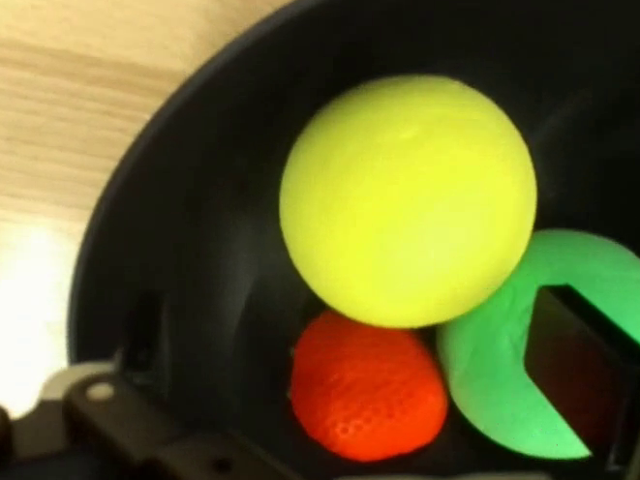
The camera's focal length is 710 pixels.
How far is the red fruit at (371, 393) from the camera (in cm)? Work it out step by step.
Physical size ≈ 4.4 cm
Endpoints: (292, 373), (447, 412)
Apparent size = √((447 − 292)² + (412 − 373)²) = 160 px
Depth = focal length × physical size ÷ apparent size = 710 × 4.4 ÷ 160 = 19.5 cm
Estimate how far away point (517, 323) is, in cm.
17.4
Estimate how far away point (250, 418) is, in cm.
20.0
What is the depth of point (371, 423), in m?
0.19
